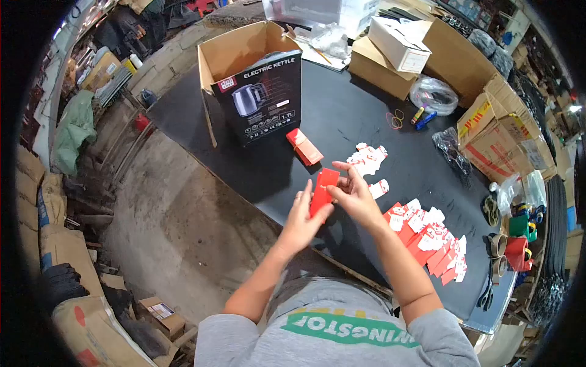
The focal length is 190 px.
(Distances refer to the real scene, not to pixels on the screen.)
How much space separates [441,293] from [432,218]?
23.8 cm

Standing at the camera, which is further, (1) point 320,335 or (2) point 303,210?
(2) point 303,210

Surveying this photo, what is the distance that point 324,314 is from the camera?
239mm

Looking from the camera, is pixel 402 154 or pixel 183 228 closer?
pixel 402 154

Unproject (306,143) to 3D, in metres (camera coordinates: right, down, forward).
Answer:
(0.007, -0.092, 0.455)

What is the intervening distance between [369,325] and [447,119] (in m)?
0.742

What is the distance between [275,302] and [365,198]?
1.107ft

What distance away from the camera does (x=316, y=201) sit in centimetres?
38.4

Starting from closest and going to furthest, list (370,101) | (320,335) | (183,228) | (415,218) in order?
1. (320,335)
2. (415,218)
3. (370,101)
4. (183,228)

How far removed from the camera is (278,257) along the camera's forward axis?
299 millimetres

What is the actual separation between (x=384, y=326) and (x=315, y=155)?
1.279 ft

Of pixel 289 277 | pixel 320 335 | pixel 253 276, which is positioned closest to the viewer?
pixel 320 335

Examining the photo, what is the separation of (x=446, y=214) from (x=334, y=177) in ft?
1.223

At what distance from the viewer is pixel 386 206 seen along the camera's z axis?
43.5 centimetres

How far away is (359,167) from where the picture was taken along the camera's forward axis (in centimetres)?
45.5

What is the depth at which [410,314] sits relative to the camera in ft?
0.819

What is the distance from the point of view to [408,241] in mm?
396

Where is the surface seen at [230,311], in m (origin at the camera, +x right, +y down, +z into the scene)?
(-0.149, 0.265, 0.293)

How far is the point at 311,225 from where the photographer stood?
329 millimetres

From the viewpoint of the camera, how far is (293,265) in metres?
0.483

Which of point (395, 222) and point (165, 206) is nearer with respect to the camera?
point (395, 222)

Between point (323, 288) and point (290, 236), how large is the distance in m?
0.173

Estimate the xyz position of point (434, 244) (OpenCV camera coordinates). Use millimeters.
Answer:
(340, 164, 378)
